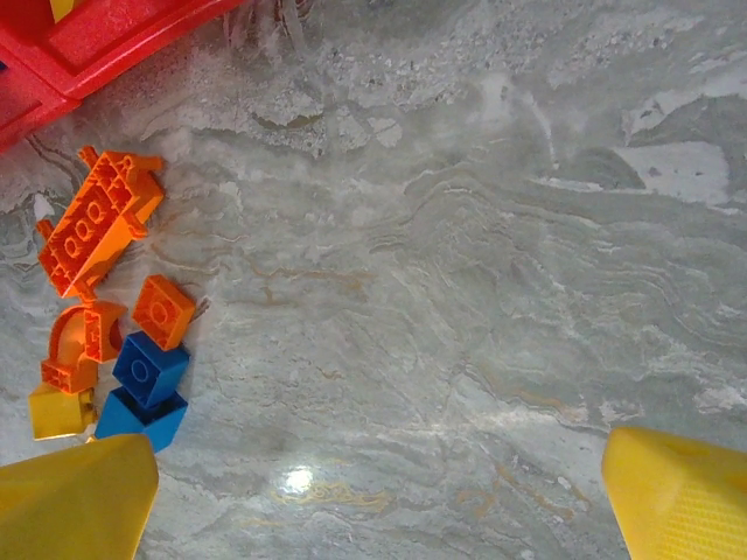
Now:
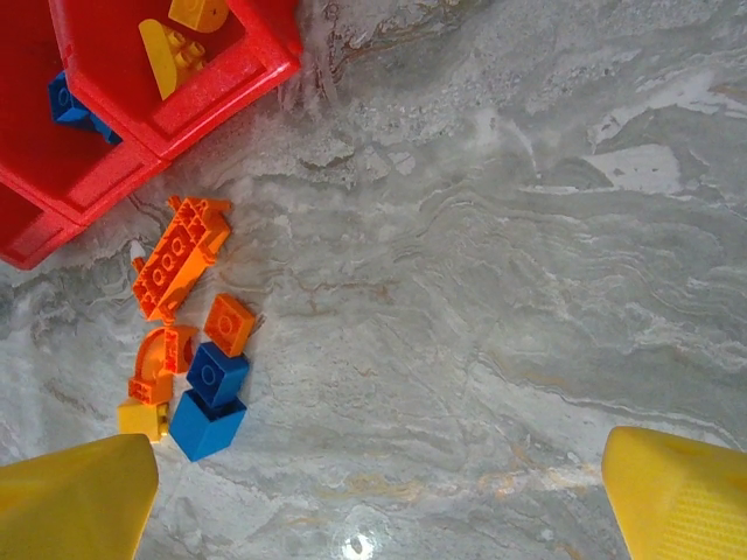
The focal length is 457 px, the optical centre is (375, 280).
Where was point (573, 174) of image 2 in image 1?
[599, 168]
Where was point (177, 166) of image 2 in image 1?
[91, 105]
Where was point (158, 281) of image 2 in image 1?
[72, 253]
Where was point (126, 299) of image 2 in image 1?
[33, 265]
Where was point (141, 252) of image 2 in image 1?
[49, 210]
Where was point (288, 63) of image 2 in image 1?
out of view
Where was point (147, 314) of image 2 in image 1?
[60, 291]
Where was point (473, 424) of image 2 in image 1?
[454, 439]
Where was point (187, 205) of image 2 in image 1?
[105, 162]
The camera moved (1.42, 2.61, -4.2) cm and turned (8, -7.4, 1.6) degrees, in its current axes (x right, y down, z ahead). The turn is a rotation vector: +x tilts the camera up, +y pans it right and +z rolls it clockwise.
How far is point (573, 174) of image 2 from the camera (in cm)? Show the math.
Same point in image 1: (599, 168)
Lens distortion: small
Without the rotation = (599, 168) rotated by (-8, 7.4, -1.6) degrees = (668, 221)
Parallax in x = 668 - 573 = 95 px
Pixels from centre = 668 - 375 = 293 px
Depth = (focal length * move right - pixels from centre * move ahead) / parallax = (457 * 1.42 - 293 * (-4.2)) / 95 = (648.94 - (-1230.6)) / 95 = 1879.54 / 95 = 19.8 cm
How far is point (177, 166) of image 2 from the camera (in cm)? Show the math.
Same point in image 1: (91, 105)
Lens distortion: small
Without the rotation = (91, 105) rotated by (-8, 7.4, -1.6) degrees = (173, 190)
Parallax in y = 190 - 166 = 24 px
Pixels from centre = 190 - 280 = -90 px
Depth = (focal length * move down - pixels from centre * move ahead) / parallax = (457 * 2.61 - (-90) * (-4.2)) / 24 = (1192.77 - 378) / 24 = 814.77 / 24 = 33.9 cm
